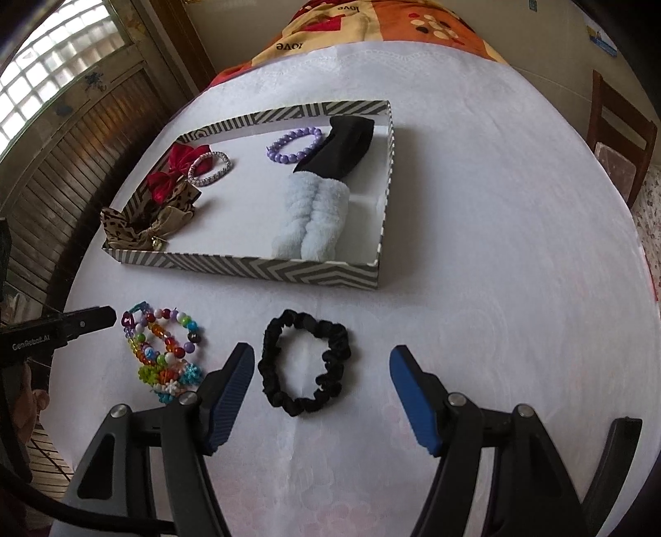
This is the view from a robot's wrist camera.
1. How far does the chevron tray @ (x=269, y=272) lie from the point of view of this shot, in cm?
Approximately 17.8 centimeters.
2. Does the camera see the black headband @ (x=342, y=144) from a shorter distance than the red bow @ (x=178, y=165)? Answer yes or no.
Yes.
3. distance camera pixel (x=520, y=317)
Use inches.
Looks like 5.5 inches.
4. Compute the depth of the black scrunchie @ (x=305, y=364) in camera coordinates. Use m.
The black scrunchie @ (x=305, y=364) sits about 0.163 meters away.
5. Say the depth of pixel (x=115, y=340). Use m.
About 0.208 meters from the camera.
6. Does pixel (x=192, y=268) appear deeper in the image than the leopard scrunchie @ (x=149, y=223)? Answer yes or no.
No.
